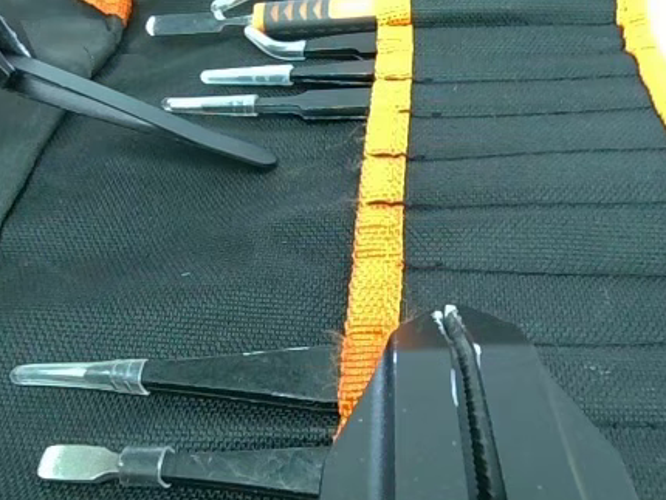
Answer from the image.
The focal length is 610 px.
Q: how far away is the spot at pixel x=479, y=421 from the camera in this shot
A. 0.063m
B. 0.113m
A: A.
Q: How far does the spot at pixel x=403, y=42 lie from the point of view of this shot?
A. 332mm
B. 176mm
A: B.
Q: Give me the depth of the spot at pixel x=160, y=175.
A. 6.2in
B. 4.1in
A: A.
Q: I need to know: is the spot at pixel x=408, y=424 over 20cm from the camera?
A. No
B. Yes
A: A.
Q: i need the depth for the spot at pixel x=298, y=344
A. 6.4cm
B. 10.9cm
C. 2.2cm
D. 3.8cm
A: B.
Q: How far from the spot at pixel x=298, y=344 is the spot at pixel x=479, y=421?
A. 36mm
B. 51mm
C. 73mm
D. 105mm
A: B.
